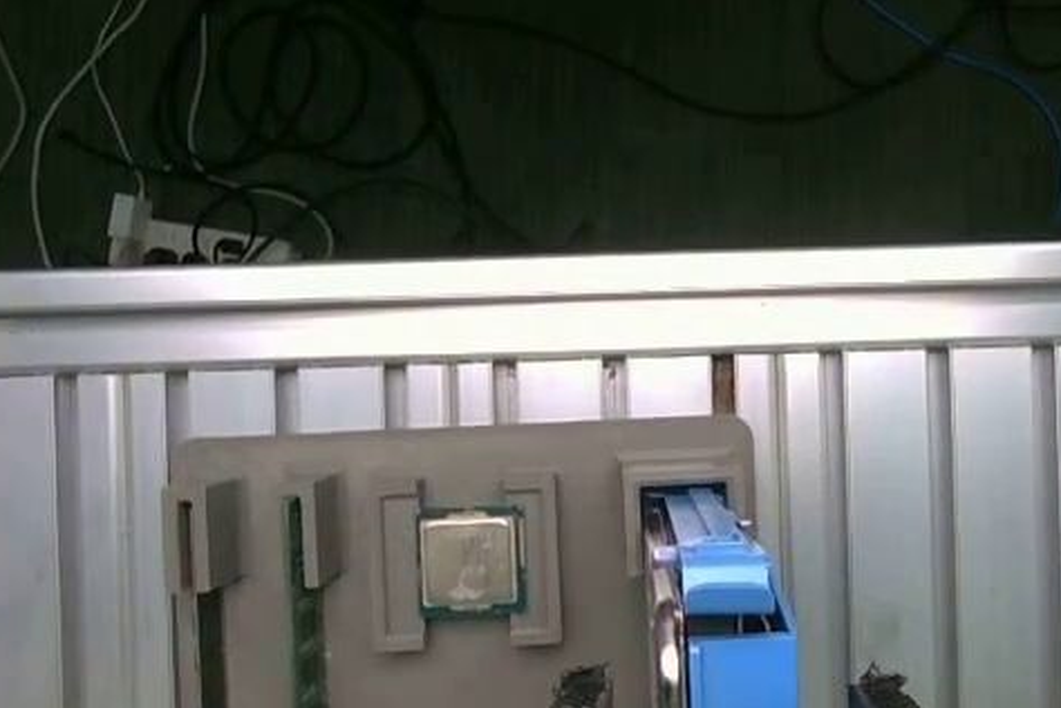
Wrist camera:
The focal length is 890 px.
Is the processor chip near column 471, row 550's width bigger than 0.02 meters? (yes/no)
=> Yes.
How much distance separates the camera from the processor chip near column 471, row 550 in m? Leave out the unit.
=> 0.298
